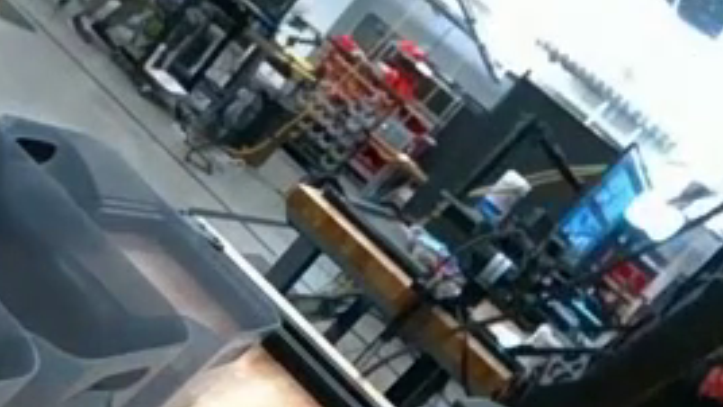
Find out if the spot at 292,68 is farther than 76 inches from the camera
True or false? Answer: true
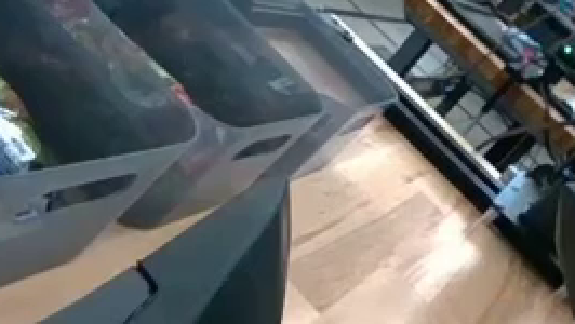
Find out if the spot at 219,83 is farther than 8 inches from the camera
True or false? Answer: true
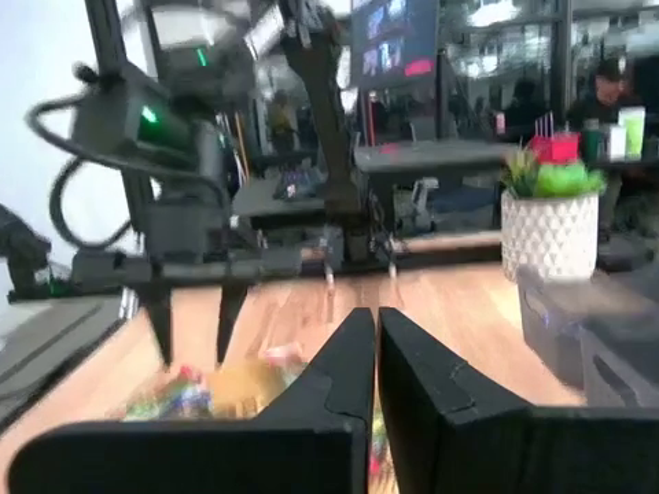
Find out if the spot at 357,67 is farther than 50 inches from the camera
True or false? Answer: true
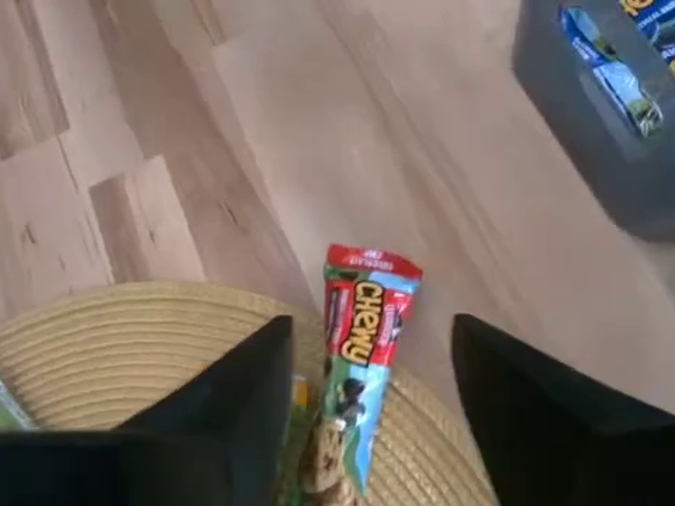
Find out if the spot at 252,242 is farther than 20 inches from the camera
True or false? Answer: false
